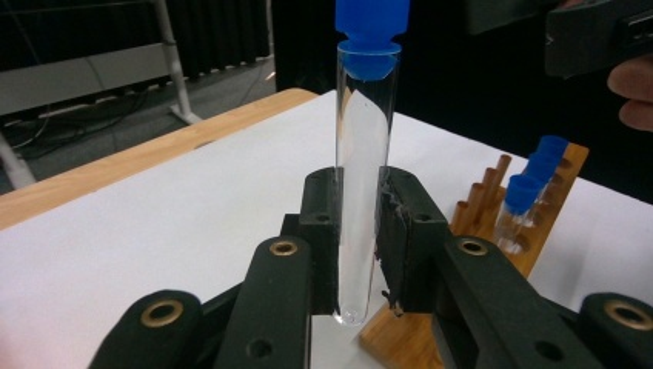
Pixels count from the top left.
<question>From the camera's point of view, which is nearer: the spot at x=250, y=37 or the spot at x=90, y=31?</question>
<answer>the spot at x=90, y=31</answer>
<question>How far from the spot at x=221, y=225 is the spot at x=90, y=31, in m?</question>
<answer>1.85 meters</answer>
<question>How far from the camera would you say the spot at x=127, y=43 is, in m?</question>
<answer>1.79 meters</answer>
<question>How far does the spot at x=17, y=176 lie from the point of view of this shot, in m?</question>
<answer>1.32 meters</answer>
